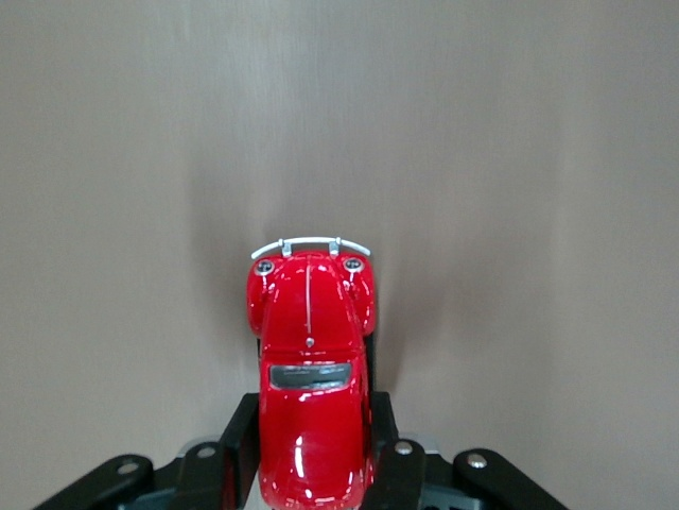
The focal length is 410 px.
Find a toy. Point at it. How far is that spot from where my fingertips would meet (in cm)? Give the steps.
Where the fingertips would meet: at (317, 415), depth ≈ 16.4 cm
Toy: at (310, 294), depth ≈ 13.1 cm
Forward = object depth − fingertip depth = 13.1 − 16.4 = -3.3 cm
Right of the fingertips ≈ 0.0 cm
Down from the fingertips ≈ -5.1 cm
Total distance = √(forward² + right² + down²) = √((-3.3)² + 0.0² + (-5.1)²) = 6.1 cm
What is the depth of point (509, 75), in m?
0.15
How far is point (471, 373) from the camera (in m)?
0.16
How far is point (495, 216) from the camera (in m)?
0.15
